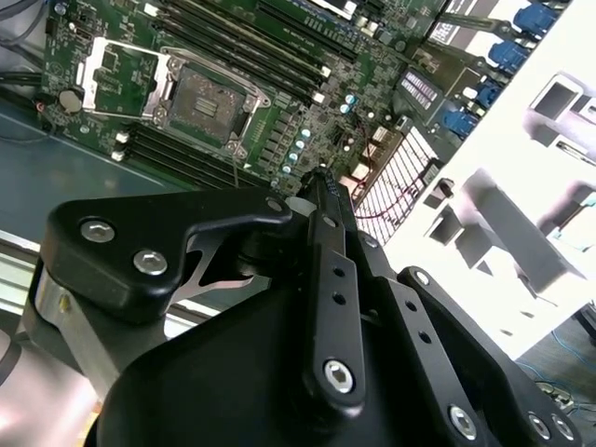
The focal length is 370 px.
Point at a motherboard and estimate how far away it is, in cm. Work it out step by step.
Position in the image: (203, 93)
Opposite edges: (45, 97), (393, 97)
Apparent span = 393 - 45 = 348 px
Real span ~ 31.7 cm
Distance = focal length * real span / apparent span = 370 * 31.7 / 348 = 33.7 cm
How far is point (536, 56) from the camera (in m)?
0.17
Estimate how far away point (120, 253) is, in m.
0.07
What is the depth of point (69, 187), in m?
0.31
